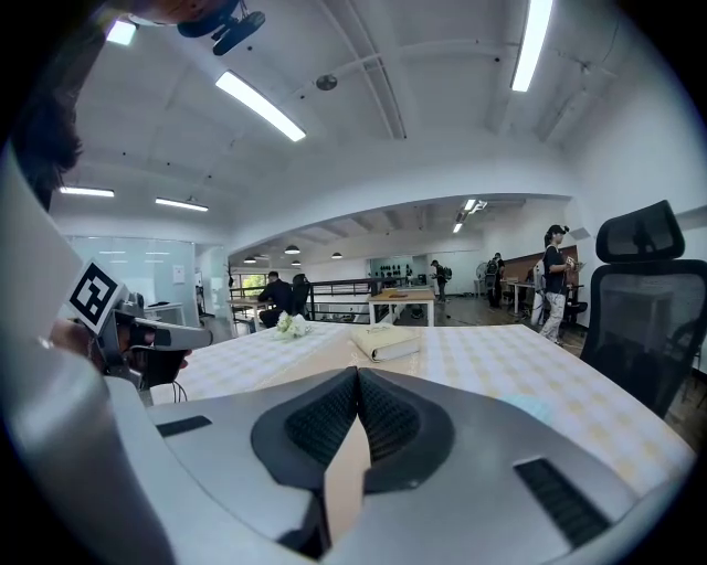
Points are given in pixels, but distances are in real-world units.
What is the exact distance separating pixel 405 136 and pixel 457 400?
153.90 inches

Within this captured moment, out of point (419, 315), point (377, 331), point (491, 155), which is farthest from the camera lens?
point (419, 315)

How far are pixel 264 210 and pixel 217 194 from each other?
1.612 meters

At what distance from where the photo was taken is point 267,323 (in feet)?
8.219

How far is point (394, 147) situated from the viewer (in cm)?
261.0

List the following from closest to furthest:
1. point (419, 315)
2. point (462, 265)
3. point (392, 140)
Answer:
point (392, 140), point (419, 315), point (462, 265)

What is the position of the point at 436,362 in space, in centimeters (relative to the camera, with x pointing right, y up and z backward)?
(21.7, -21.0, -41.2)

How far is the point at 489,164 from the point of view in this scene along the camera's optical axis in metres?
2.046

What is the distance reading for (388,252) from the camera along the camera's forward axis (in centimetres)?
542.9

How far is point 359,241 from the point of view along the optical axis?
5.426 meters

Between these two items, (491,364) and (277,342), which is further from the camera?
(277,342)

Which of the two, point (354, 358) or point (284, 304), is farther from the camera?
point (284, 304)

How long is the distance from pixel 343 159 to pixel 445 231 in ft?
13.189

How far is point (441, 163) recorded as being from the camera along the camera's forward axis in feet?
7.786

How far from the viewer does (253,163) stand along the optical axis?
283.8 centimetres

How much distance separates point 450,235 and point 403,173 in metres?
3.397

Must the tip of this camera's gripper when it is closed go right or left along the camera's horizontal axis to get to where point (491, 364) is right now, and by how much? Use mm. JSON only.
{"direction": "right", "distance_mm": 353}

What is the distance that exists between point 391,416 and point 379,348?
38.2cm

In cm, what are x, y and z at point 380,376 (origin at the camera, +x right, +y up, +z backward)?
(1.3, -5.3, -9.1)

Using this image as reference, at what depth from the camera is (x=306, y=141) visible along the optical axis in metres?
2.635

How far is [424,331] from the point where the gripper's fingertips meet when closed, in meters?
0.641

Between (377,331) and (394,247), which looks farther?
(394,247)

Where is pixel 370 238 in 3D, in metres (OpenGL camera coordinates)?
(0.413, 1.593, -5.412)

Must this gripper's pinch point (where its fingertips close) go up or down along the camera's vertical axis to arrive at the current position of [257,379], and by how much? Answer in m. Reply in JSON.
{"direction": "down", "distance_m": 0.177}

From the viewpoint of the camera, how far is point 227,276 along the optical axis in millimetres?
4303

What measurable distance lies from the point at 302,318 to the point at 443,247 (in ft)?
18.588

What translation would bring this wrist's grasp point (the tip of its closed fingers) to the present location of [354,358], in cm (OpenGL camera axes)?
(-0.5, -15.9, -36.2)
